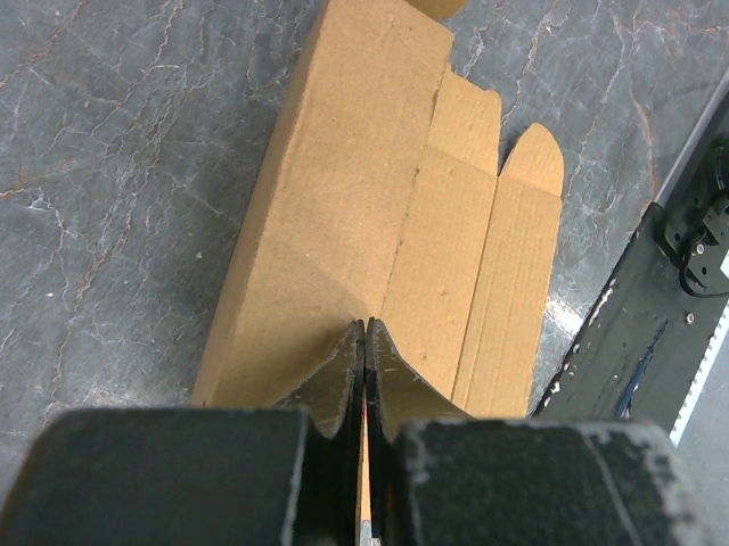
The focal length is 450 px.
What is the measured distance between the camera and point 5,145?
187mm

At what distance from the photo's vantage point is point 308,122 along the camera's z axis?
0.147 m

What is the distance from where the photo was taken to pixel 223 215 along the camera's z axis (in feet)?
0.723

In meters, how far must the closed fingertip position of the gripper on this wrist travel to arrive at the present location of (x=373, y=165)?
0.058

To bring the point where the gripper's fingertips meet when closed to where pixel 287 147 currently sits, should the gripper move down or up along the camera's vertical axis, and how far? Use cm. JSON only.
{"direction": "up", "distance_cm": 6.1}

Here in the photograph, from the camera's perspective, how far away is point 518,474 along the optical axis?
3.1 centimetres

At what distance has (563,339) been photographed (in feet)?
0.991

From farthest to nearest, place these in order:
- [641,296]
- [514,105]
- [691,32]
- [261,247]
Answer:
[691,32], [641,296], [514,105], [261,247]

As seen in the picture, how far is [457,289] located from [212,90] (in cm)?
17.1

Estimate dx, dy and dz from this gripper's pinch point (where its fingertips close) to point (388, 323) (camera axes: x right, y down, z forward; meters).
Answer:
(0.012, 0.008, 0.099)

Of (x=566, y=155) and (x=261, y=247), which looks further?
(x=566, y=155)

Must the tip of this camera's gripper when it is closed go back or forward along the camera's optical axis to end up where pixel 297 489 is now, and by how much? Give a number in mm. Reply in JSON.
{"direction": "back", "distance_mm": 116}

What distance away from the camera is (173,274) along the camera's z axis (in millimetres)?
210

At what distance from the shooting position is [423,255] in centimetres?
25.9

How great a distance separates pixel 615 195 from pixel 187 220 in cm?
29.7

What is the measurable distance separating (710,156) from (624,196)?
0.319 feet

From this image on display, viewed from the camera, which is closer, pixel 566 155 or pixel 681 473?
pixel 681 473

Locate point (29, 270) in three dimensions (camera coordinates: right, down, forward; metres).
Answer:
(-0.146, -0.002, 0.188)

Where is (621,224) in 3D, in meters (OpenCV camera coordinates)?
(0.187, -0.037, 0.331)

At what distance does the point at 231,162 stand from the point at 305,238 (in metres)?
0.103

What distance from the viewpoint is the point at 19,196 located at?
0.617ft

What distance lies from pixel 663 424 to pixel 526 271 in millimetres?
172

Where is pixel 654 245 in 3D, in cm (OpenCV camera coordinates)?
(21.8, -2.2, 34.1)

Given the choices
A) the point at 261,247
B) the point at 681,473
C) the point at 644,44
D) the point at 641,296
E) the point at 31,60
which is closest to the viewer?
the point at 681,473

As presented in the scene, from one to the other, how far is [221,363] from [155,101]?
0.478 ft

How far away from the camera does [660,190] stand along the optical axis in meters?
0.352

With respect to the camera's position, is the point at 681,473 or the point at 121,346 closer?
the point at 681,473
